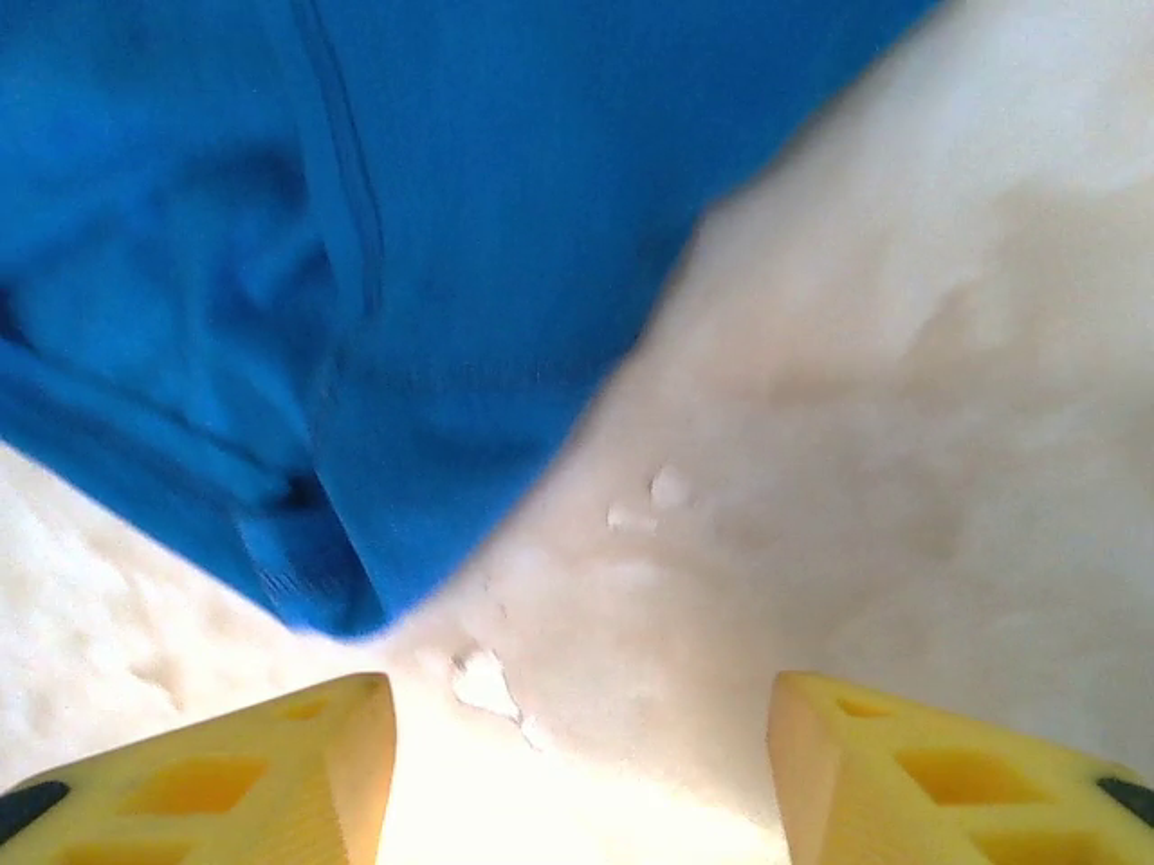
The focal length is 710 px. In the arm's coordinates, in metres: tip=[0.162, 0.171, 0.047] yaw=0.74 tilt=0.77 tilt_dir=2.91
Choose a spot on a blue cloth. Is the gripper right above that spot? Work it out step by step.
Blue cloth: at (494, 190)
Going straight down, the gripper lands at: (689, 664)
Offset right in the image ≈ -0.036 m
Offset up in the image ≈ 0.097 m
Image right, in the arm's axes = (cos(yaw), sin(yaw)) = (cos(0.74), sin(0.74)) = (0.738, 0.674)
Image up, in the arm's axes = (-sin(yaw), cos(yaw)) = (-0.674, 0.738)
Move = offset right · image right + offset up · image up = -0.036 · (0.738, 0.674) + 0.097 · (-0.674, 0.738) = (-0.092, 0.047) m
New position = tip + move = (0.162, 0.171) + (-0.092, 0.047) = (0.070, 0.218) m
Length of the move = √((-0.092)² + 0.047²) = 0.103 m
Lined up (within 0.02 m)? 0.103 ≥ 0.02, so no
